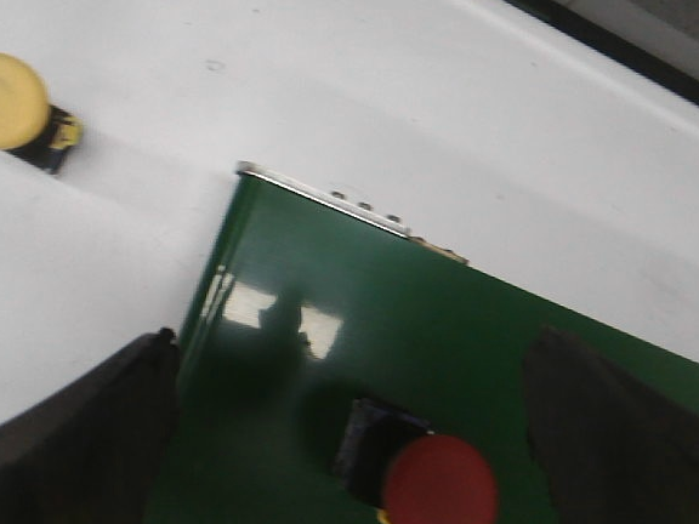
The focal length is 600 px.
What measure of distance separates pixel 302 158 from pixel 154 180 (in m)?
0.079

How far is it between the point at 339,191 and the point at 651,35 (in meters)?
0.215

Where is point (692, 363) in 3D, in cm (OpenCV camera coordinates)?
(17.4, 5.1, 30.8)

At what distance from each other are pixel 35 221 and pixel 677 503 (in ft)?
0.986

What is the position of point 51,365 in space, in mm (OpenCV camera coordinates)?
(-145, 50, 297)

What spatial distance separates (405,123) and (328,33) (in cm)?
6.8

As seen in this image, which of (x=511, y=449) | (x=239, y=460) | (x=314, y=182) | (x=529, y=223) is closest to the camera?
(x=239, y=460)

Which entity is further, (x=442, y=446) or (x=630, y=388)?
(x=442, y=446)

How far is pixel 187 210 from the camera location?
0.314m

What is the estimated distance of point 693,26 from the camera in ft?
1.060

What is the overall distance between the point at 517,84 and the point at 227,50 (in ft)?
0.584

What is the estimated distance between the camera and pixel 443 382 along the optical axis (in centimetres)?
27.6

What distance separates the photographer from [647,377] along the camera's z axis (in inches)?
11.86

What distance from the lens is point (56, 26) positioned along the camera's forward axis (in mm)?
301

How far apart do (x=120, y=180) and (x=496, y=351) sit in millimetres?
205

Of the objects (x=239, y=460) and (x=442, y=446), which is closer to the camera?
(x=442, y=446)

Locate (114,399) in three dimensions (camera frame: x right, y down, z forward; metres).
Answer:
(-0.033, 0.019, 0.087)

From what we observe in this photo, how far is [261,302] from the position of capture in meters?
0.255

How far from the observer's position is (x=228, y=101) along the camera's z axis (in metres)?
0.321

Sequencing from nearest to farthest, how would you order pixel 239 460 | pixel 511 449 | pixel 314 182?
pixel 239 460 → pixel 511 449 → pixel 314 182

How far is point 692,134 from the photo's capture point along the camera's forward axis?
1.319 ft

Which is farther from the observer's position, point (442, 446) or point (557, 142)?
point (557, 142)

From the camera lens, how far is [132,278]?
30.7 cm
